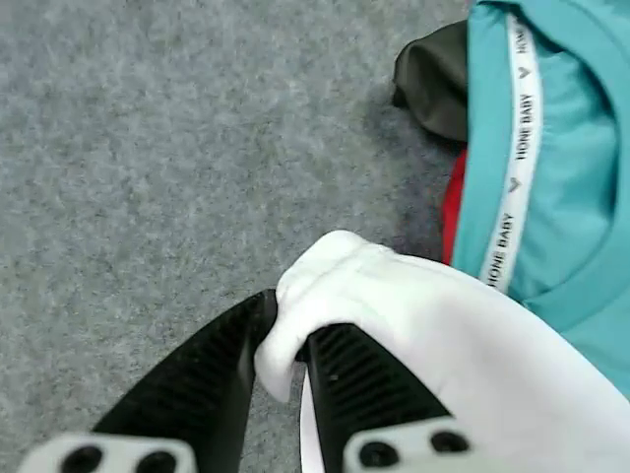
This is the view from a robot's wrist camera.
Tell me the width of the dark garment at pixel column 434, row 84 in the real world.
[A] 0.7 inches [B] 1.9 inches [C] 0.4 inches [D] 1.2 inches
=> [D]
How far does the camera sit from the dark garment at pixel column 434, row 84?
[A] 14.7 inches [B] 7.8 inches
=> [B]
